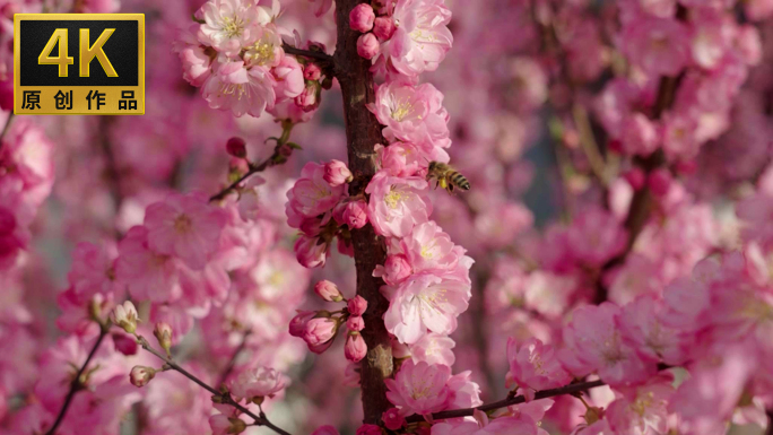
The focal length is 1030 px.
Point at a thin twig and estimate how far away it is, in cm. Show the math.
Location: (510, 402)
Edge pixels: (406, 420), (602, 382)
Apparent size = √((602 - 406)² + (420 - 382)²) = 200 px
Actual size ≈ 5.3 cm
Distance from the camera = focal length × actual size / apparent size = 1030 × 5.3 / 200 = 27.3 cm
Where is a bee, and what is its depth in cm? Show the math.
Location: (446, 176)
Edge pixels: (427, 167), (469, 188)
Apparent size = √((469 - 427)² + (188 - 167)²) = 47 px
Actual size ≈ 1.3 cm
Distance from the camera = focal length × actual size / apparent size = 1030 × 1.3 / 47 = 28.5 cm
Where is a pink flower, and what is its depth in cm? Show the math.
Location: (601, 347)
Edge pixels: (572, 320), (641, 381)
Apparent size = √((641 - 572)² + (381 - 320)²) = 92 px
Actual size ≈ 2.5 cm
Distance from the camera = focal length × actual size / apparent size = 1030 × 2.5 / 92 = 28.0 cm
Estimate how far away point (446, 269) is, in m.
0.278
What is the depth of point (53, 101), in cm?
33.7
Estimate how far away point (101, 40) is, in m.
0.335
